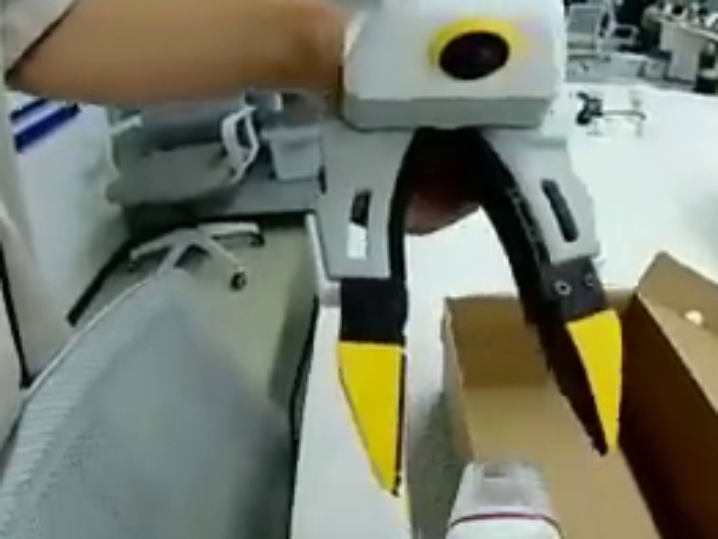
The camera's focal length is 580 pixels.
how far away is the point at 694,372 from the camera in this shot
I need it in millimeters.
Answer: 324 millimeters
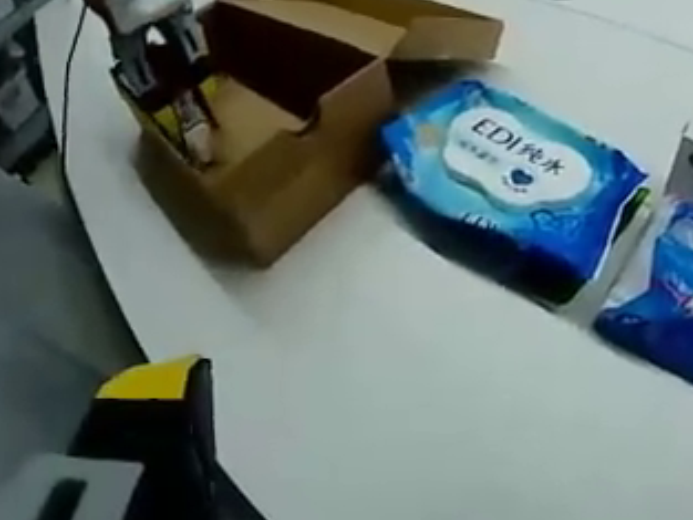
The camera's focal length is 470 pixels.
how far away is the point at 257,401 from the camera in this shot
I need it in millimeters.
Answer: 293 millimeters
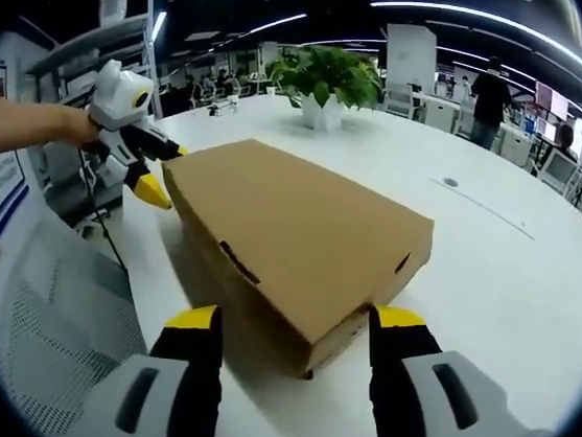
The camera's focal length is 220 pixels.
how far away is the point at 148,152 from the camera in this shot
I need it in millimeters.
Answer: 262 millimeters
